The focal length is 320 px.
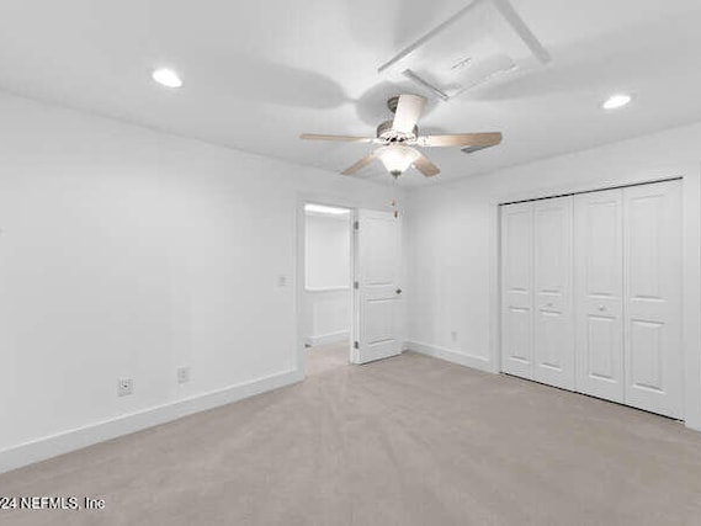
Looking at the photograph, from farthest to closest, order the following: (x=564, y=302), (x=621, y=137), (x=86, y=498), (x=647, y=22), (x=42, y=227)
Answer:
(x=564, y=302)
(x=621, y=137)
(x=42, y=227)
(x=86, y=498)
(x=647, y=22)

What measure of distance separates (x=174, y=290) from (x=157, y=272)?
20cm

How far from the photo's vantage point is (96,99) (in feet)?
7.50

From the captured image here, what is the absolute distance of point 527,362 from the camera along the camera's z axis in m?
3.63

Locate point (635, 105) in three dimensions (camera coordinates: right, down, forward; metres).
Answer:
(2.05, -1.13, 2.25)

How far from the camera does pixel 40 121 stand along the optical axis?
2313mm

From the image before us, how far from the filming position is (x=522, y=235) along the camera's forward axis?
145 inches

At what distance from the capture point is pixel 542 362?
11.5ft

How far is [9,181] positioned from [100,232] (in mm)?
558

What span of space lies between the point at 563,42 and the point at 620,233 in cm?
215

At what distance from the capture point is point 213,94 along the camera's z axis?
2.20m

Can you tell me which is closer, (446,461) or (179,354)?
(446,461)

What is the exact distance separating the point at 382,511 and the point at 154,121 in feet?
10.2

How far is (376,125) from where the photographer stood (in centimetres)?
260

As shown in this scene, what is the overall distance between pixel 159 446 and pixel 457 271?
3.61 meters

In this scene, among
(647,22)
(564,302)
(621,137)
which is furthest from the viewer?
(564,302)

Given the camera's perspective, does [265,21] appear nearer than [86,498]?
Yes

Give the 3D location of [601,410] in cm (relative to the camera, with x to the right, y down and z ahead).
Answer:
(227, 133, 283)

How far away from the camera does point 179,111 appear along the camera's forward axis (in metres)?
2.45

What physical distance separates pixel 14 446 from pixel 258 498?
5.56 feet

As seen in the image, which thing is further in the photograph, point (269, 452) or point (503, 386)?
point (503, 386)

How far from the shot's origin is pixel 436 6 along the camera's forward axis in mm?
1388

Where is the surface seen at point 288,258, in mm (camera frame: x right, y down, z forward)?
(-674, -55, 3627)
